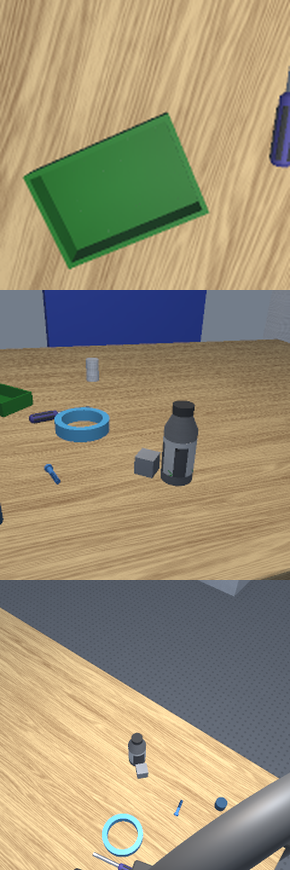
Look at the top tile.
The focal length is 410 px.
From the camera, how far is the tray at <117, 192> in cm? about 32.6 centimetres
What depth would a depth sensor at the camera report for pixel <53, 280> in cm? about 33.9 centimetres
Depth to pixel <21, 93>, please. Use cm. about 32.2 centimetres
How long would a straight line from the tray at <117, 192> to pixel <70, 244> be in cm? about 5.7 centimetres
How far is pixel <129, 242> to pixel <21, 93> in cm? about 14.3 centimetres
how far away is pixel <70, 244> from the camera in this shot
Use cm. about 32.3 centimetres
How far does pixel <129, 242> lie from the point of view of this shot in cm? about 30.4 centimetres
